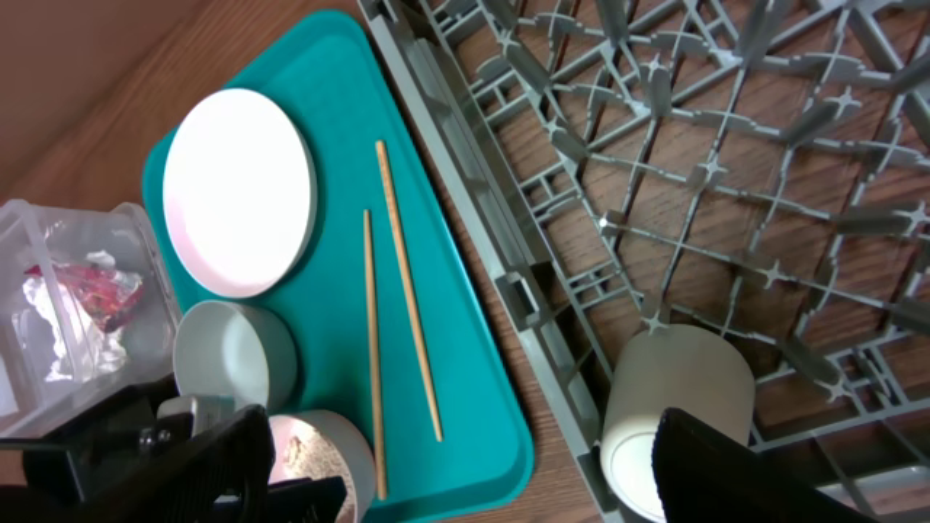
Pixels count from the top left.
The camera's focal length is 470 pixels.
| lateral move to align with the chopstick near (382,150) | 64 mm left |
| end effector to the chopstick near (382,150) axial | 303 mm |
